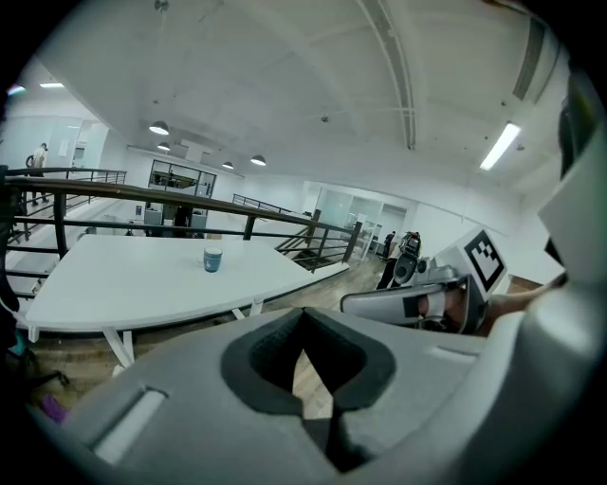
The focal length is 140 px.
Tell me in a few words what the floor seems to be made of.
Wood or wood-look planks
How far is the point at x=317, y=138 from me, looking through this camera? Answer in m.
That's 4.00 m.
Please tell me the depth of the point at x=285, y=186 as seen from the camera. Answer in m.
I'd say 5.46 m.
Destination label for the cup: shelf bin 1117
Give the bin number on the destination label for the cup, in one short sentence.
The cup should go to shelf bin 1117.
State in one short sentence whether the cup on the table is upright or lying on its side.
The cup is upright.
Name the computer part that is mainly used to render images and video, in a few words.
The graphics card (GPU)
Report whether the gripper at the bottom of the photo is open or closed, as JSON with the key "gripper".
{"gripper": "open"}
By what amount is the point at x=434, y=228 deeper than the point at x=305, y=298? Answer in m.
That's about 1.44 m.
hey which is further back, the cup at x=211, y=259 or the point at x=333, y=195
That would be the point at x=333, y=195.
